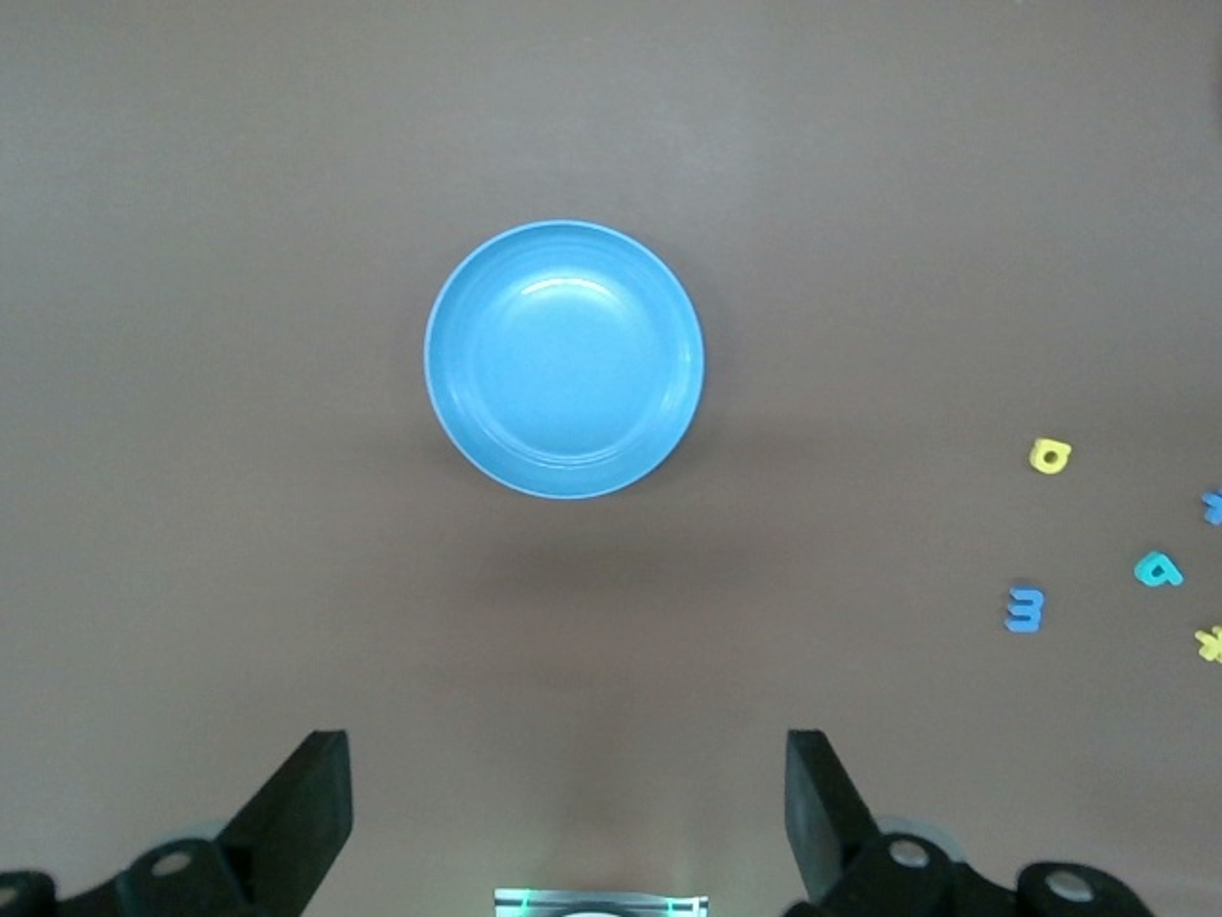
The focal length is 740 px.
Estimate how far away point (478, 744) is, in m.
0.63
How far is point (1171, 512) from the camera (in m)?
0.57
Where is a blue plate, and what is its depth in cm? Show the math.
Pixel: (562, 342)
Endpoints: (424, 360), (703, 360)
Apparent size = 703 − 424 = 279 px
True size ≈ 19.8 cm
Depth = focal length × true size ÷ apparent size = 740 × 19.8 ÷ 279 = 52.5 cm
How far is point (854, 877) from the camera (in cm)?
10.2
